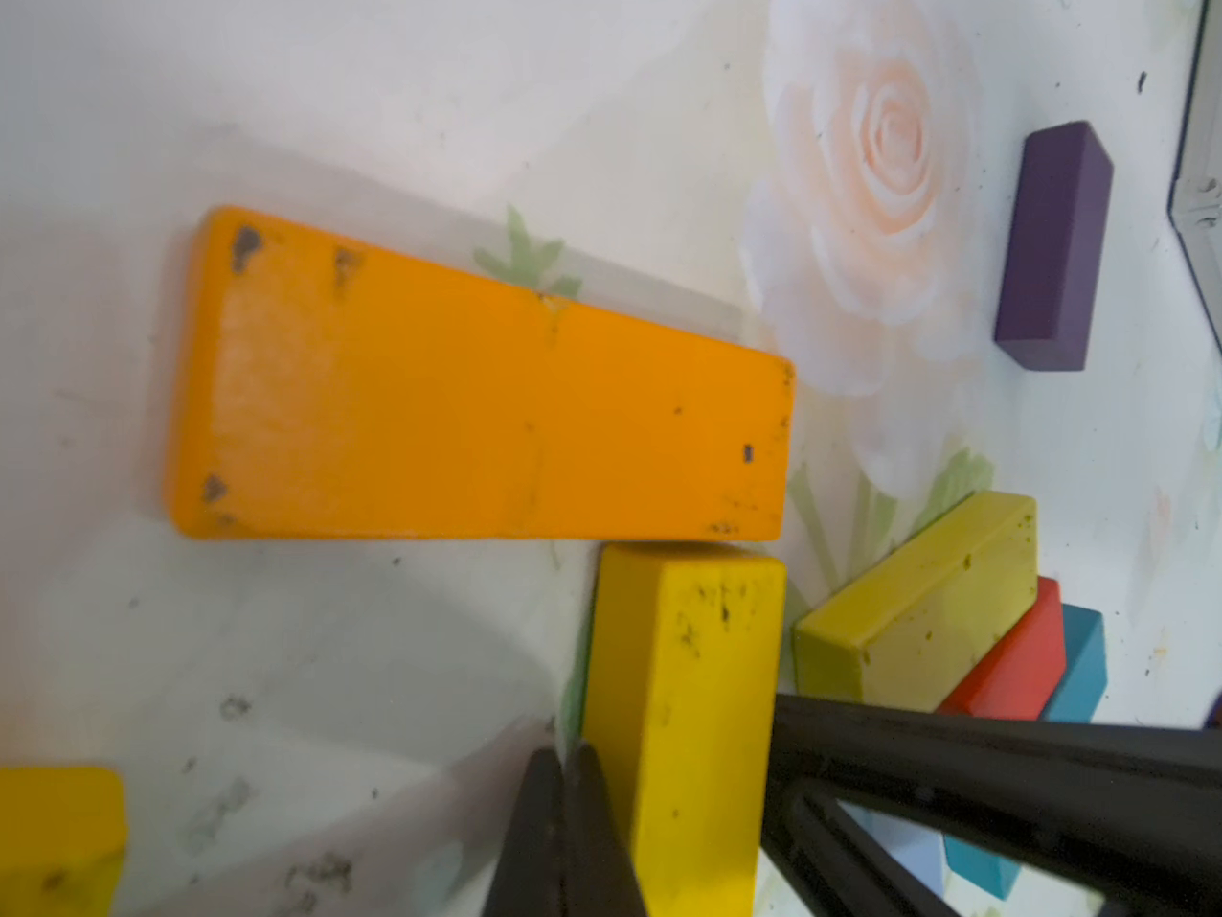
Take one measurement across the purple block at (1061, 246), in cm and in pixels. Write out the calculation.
Actual size ≈ 2.8 cm
Endpoints: (1009, 238), (1101, 252)
Size in the image = √((1101 - 1009)² + (252 - 238)²) = 93 px
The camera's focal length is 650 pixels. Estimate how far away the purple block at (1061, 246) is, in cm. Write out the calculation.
Distance from the camera = focal length × actual size / size in the image = 650 × 2.8 / 93 = 19.6 cm
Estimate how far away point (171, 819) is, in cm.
6.7
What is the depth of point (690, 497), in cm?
9.2
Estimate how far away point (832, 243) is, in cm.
13.4
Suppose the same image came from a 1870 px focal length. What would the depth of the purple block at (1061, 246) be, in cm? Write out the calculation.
Distance from the camera = focal length × actual size / size in the image = 1870 × 2.8 / 93 = 56.3 cm
